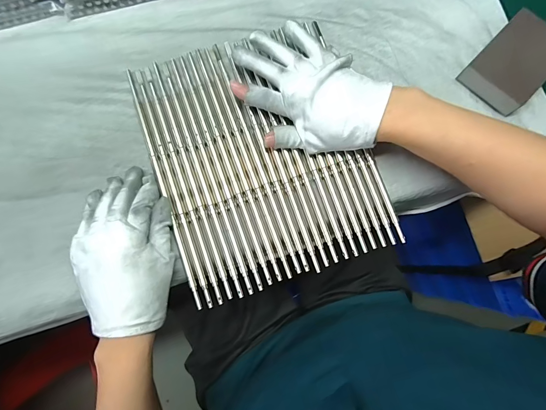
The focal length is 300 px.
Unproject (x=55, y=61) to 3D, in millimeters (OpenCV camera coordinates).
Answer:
(-238, -157, 334)

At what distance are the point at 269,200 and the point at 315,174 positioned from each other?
55 mm

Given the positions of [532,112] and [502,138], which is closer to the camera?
[502,138]

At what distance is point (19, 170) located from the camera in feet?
1.022

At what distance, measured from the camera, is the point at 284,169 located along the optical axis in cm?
31.3

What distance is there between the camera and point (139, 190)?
296mm

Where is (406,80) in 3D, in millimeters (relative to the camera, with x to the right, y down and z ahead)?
(151, -140, 343)

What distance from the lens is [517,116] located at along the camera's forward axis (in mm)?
335

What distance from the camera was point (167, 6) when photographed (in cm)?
35.9

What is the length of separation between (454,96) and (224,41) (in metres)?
0.268

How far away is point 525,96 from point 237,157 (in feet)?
1.003

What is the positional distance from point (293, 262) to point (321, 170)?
0.098 m

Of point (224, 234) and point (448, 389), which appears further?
point (224, 234)

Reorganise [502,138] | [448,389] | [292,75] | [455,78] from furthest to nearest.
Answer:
[455,78]
[292,75]
[502,138]
[448,389]

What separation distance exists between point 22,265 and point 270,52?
0.320 m

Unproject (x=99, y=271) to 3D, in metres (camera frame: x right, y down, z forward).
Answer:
(-0.146, 0.056, 0.255)

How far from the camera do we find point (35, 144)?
319 millimetres

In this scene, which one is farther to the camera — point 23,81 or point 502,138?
point 23,81

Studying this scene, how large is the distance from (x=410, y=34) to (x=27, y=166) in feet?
1.446

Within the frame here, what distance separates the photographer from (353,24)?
354 millimetres

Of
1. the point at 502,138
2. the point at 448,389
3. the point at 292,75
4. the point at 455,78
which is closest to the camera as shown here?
the point at 448,389

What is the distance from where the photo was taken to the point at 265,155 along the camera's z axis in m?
0.316

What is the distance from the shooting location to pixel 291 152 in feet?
1.039
